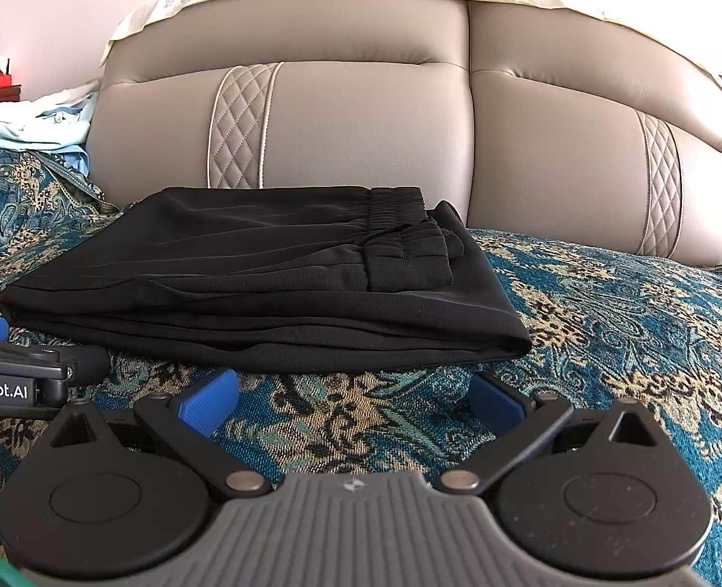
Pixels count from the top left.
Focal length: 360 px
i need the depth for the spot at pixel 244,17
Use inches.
18.2 inches

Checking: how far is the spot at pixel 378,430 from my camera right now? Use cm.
14.2 centimetres

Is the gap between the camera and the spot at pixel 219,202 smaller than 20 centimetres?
nope

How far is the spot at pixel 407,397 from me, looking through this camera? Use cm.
15.6 centimetres

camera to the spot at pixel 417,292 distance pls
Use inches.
7.4 inches

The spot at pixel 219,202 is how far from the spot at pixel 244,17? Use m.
0.387 metres

